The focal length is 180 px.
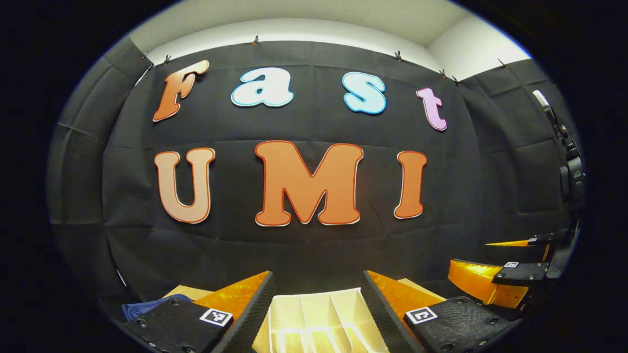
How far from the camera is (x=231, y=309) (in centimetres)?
7.0

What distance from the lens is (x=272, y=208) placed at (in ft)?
1.892

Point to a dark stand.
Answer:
(570,169)

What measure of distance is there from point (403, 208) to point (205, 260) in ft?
2.752

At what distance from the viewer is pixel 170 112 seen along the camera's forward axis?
540mm

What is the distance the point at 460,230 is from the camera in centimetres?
72.4

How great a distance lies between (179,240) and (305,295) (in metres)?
0.549

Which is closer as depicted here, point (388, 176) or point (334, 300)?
point (334, 300)

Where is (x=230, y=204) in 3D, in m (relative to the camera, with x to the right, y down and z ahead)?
(-0.287, 0.106, 0.565)

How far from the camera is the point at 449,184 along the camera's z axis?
72.5cm

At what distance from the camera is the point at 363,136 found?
0.638 meters

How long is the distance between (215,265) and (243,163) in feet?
1.538

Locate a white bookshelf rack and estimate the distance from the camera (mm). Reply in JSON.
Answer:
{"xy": [315, 321], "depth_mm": 387}

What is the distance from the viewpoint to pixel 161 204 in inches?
20.98

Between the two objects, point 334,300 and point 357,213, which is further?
point 357,213

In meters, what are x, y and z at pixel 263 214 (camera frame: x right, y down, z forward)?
(-0.168, 0.144, 0.573)

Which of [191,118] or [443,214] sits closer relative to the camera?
[191,118]

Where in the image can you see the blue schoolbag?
[143, 307]

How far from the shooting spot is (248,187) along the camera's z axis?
576mm

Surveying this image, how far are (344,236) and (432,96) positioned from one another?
90.7 centimetres
